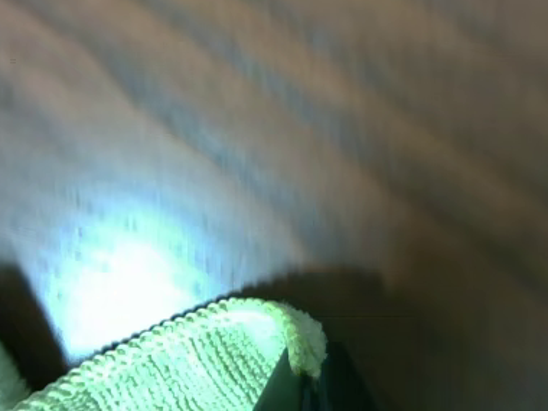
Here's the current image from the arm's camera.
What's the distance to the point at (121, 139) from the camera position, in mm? 99 millimetres, roughly.
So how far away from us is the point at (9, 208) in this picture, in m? Around 0.105 metres.
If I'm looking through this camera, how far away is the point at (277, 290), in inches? 3.8 inches.
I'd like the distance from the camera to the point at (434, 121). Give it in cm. That's 8.7 centimetres.
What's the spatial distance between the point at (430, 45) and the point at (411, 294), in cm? Approximately 4.8 centimetres.
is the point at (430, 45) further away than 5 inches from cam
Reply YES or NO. NO
